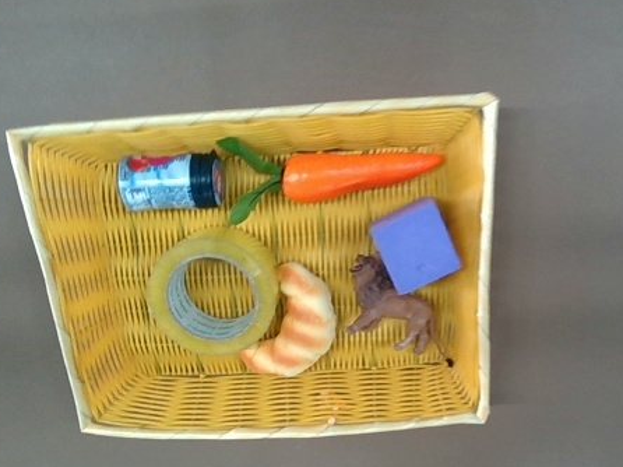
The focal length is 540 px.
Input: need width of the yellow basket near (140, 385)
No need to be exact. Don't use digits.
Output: Three hundred eighty-five millimetres
